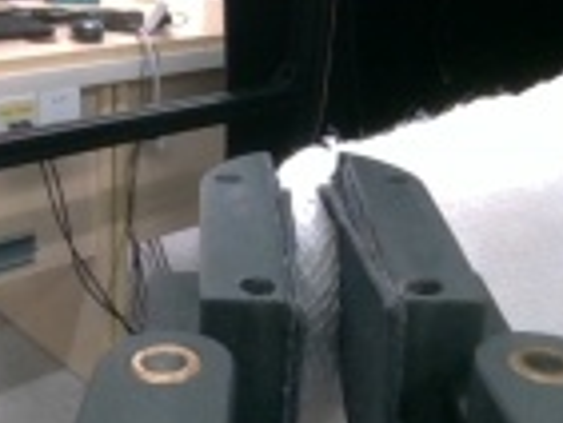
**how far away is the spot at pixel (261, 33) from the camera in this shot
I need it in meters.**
1.385 m

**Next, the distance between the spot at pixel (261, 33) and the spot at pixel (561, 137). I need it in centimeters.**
126.9 cm

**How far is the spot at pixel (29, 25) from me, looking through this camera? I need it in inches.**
61.7 in

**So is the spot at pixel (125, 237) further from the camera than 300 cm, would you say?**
nope

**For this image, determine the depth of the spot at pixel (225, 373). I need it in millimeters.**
71 mm

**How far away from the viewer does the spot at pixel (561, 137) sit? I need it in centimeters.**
14.8 cm

